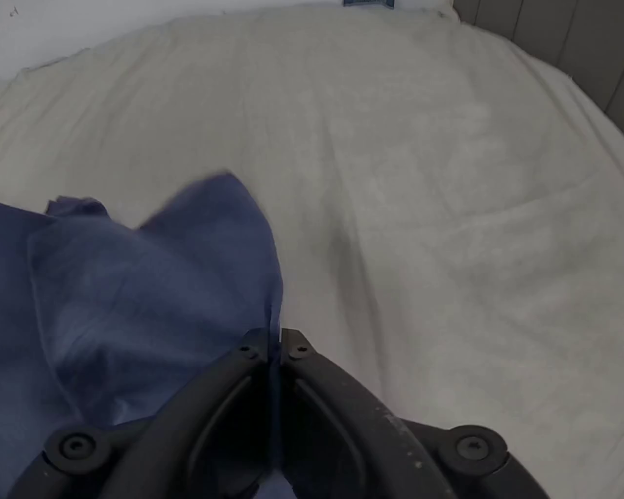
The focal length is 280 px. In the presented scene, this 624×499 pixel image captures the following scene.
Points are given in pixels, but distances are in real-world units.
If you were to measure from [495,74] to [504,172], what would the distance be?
0.839 feet

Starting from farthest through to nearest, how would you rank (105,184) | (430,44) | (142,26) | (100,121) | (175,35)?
(142,26), (175,35), (430,44), (100,121), (105,184)

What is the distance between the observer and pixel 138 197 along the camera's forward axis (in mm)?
192

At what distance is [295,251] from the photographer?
0.586 ft

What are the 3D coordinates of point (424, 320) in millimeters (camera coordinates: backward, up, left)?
(-160, -44, -69)

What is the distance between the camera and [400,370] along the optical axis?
14.6 cm

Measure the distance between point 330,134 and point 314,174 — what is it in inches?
2.06

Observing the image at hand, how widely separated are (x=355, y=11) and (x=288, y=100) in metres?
0.563

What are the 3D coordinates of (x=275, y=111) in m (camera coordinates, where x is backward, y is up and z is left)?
(-0.250, 0.136, 0.034)

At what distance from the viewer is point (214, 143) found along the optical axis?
0.224m

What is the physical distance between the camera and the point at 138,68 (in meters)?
0.325

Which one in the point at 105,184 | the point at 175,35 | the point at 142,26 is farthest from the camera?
the point at 142,26

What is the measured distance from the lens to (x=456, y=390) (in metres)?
0.140

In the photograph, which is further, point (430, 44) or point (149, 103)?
point (430, 44)

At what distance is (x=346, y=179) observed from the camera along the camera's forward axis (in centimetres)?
20.8

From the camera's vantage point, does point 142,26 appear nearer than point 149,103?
No

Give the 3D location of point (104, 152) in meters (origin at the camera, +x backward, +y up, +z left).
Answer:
(-0.216, 0.094, 0.211)

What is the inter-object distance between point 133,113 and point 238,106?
13.1cm

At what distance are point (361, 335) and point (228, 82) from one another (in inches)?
12.11

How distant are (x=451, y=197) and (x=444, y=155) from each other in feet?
0.158

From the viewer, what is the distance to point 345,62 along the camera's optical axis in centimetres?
31.4

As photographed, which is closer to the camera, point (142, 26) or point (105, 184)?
point (105, 184)

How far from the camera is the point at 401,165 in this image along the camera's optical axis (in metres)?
0.217
